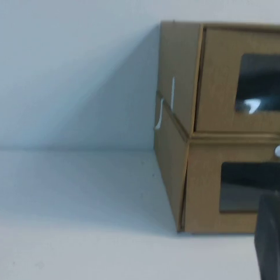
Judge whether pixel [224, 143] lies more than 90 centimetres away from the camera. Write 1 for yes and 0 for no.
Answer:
0
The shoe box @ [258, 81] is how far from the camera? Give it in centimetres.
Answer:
About 41 centimetres from the camera.
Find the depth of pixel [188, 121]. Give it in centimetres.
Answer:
About 43 centimetres from the camera.
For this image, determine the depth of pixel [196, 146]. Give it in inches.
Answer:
It's roughly 17 inches from the lens.
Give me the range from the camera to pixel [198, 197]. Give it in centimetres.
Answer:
Depth: 45 centimetres.
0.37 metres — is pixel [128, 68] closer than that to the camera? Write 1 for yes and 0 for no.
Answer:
0
